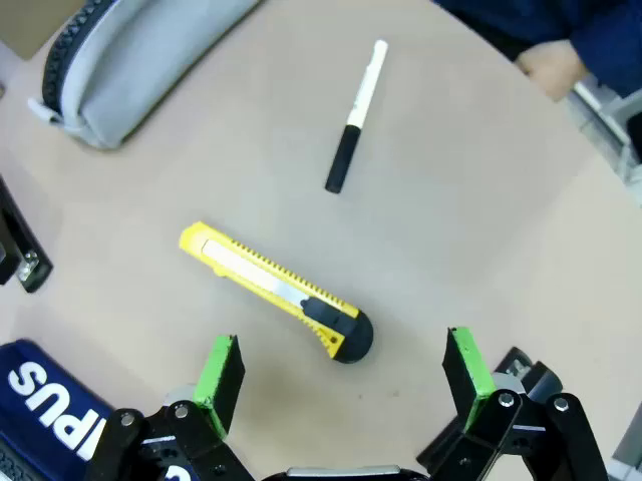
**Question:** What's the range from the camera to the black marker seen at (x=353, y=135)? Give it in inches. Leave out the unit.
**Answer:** 10.0

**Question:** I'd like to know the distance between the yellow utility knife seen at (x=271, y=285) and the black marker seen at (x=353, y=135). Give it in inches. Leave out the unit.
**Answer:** 4.7

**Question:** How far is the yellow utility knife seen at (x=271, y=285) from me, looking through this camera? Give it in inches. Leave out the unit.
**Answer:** 9.4

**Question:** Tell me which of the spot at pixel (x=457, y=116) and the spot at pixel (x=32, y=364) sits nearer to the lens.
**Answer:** spot at pixel (x=32, y=364)

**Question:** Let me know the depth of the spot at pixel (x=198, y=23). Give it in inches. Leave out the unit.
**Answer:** 8.4

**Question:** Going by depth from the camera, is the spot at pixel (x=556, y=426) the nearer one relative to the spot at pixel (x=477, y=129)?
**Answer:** Yes.

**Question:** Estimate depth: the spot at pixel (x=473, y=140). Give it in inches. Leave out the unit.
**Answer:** 10.8

